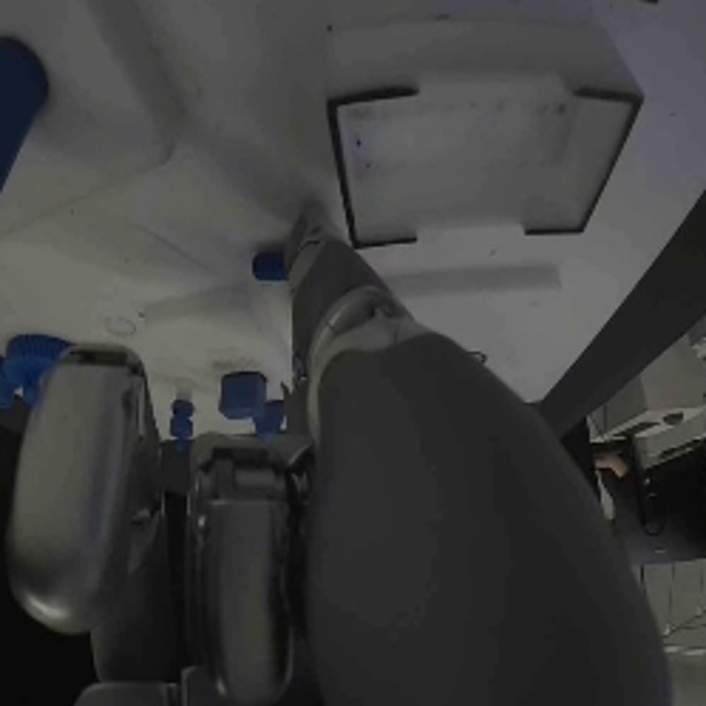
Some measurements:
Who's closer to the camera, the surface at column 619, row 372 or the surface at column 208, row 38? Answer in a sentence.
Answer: That would be the surface at column 208, row 38.
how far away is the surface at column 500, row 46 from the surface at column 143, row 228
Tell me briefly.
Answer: About 4.5 in.
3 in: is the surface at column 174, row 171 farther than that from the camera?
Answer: Yes
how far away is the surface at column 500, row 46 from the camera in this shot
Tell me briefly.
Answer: Roughly 2.7 in from the viewpoint.
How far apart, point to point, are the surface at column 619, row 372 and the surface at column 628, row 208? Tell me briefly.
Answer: About 7.5 in, straight-line.
